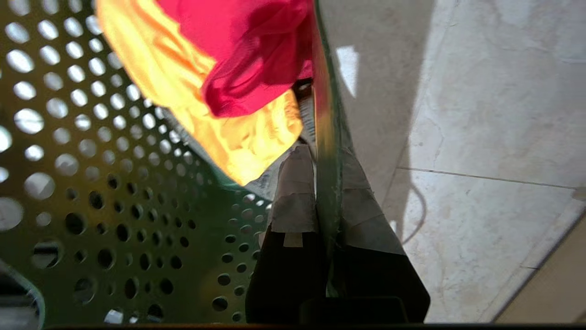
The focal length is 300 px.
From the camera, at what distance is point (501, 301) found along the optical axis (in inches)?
26.97

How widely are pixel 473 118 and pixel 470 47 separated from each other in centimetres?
11.0

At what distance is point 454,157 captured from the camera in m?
0.495

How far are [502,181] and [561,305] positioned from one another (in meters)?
0.290

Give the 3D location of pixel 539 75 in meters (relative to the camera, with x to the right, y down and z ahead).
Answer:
(0.357, -0.136, 0.426)

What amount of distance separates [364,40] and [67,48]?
1.082 ft

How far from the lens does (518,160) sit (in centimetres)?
49.8

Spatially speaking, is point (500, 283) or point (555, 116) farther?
point (500, 283)

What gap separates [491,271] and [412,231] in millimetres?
227

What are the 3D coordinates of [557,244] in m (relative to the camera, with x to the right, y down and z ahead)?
(0.532, 0.154, 0.595)

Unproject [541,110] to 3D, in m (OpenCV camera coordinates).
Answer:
(0.382, -0.090, 0.454)

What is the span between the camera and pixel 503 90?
437 millimetres

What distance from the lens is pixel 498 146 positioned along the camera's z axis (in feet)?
1.589

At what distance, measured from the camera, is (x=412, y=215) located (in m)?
0.556

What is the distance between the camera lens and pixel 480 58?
0.414m

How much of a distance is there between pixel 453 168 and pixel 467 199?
0.078 metres

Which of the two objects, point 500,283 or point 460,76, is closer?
point 460,76

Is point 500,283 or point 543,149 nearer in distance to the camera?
point 543,149

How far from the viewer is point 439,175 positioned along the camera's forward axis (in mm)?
512

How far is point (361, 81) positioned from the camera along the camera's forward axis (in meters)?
0.425

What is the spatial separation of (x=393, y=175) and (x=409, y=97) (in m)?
0.138
